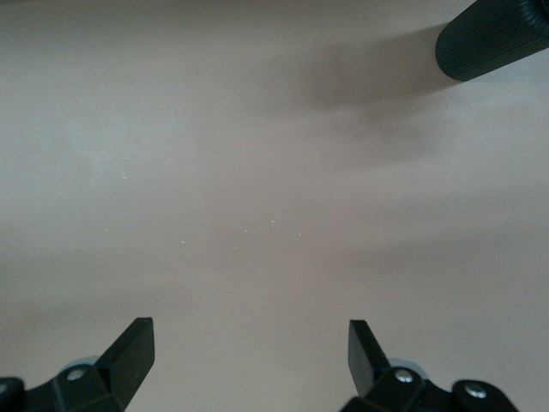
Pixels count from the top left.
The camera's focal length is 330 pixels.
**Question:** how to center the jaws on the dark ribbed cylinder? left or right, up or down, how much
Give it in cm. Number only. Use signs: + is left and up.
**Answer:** (-26.5, 23.3)

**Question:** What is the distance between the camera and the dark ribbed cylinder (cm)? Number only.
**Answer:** 37.4

